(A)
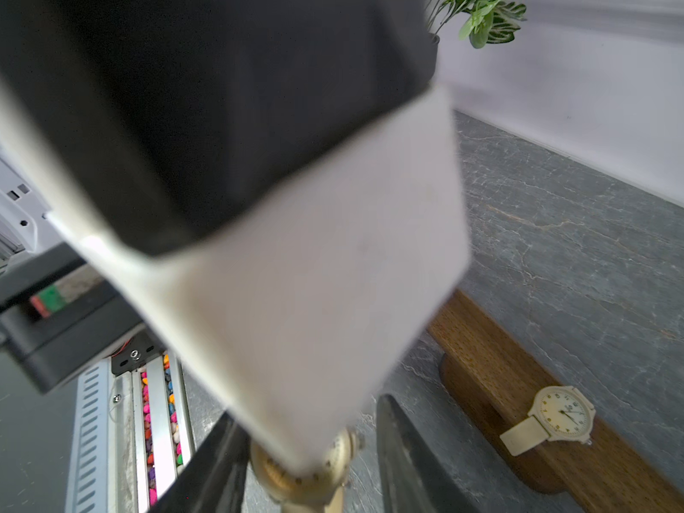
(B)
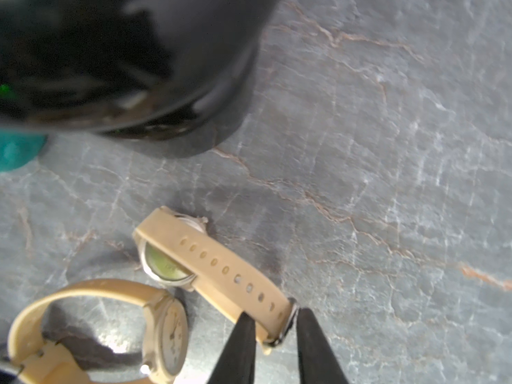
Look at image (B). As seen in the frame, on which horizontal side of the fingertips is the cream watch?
Left.

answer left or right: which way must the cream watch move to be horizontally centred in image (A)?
Left.

